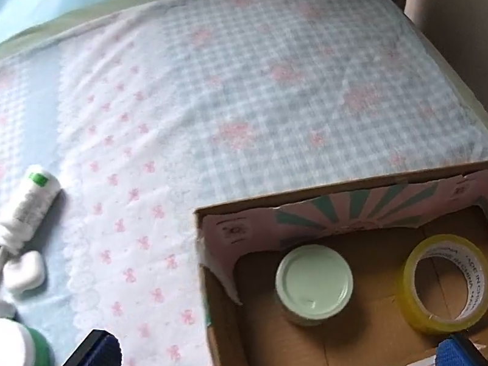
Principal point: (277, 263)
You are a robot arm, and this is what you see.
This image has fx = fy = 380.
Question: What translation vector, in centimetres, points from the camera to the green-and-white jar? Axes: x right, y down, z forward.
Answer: (-26.8, 12.3, 29.1)

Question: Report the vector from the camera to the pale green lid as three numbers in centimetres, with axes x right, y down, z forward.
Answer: (3.0, 4.8, 33.4)

